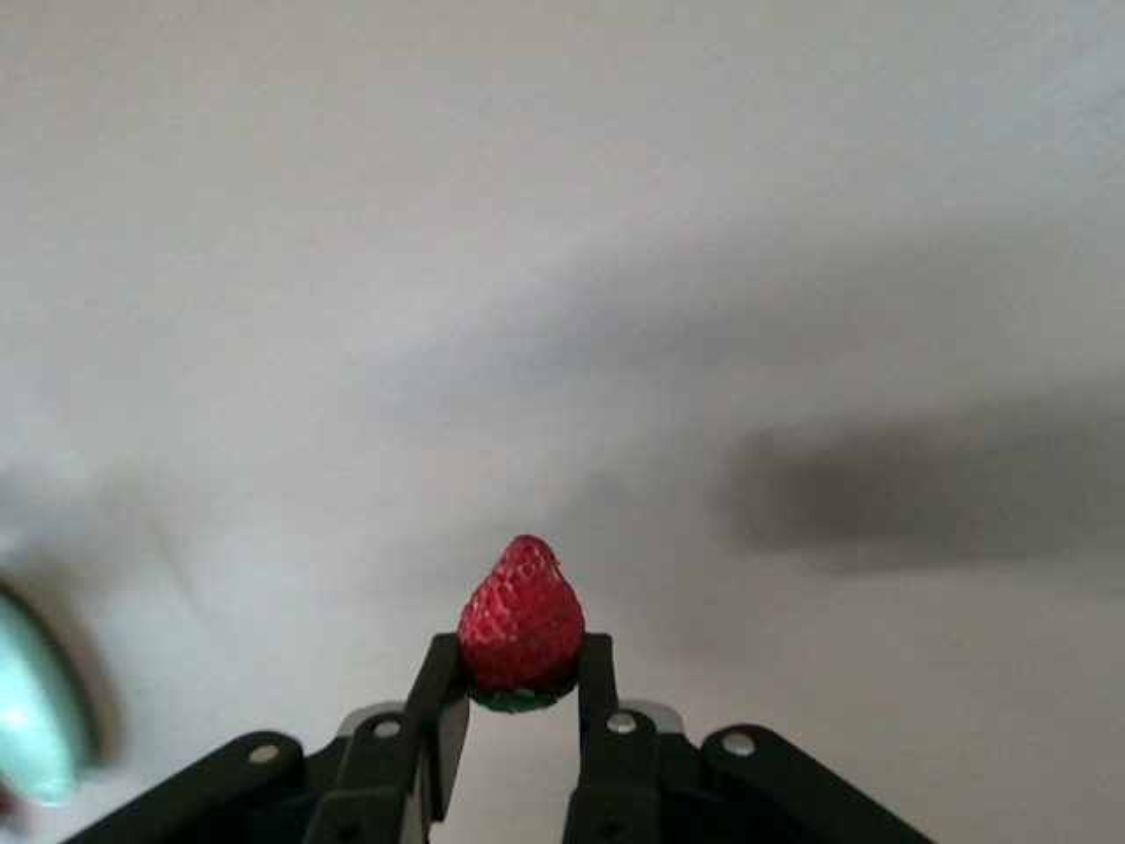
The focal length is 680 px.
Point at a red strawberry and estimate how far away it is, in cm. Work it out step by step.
Position in the image: (521, 628)
Edge pixels: (494, 694), (552, 552)
Apparent size = √((552 − 494)² + (694 − 552)²) = 153 px
Physical size ≈ 3.3 cm
Depth = focal length × physical size / apparent size = 680 × 3.3 / 153 = 14.7 cm
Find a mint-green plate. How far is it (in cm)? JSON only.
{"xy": [44, 713], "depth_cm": 47.6}
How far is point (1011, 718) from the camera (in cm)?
18.8
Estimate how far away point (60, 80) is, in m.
0.293
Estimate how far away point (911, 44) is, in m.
0.154
